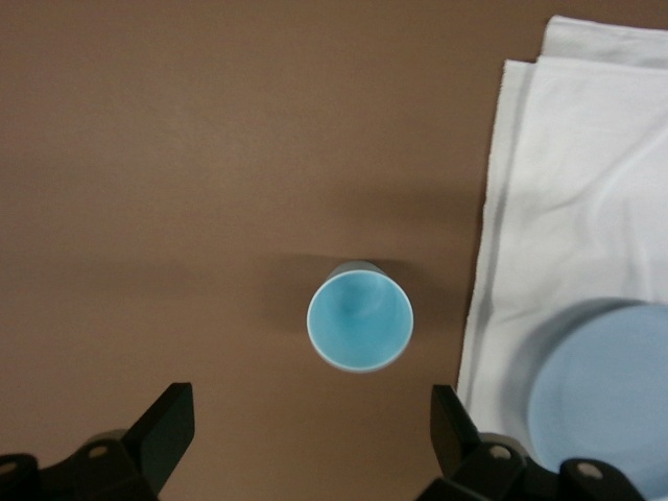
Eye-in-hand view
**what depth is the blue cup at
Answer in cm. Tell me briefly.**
37.2 cm.

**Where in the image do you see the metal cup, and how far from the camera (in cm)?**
There isn't a metal cup in this view.

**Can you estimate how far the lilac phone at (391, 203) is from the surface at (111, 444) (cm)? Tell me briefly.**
I can't tell, because I don't see any lilac phone.

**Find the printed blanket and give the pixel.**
The camera can't see the printed blanket from here.

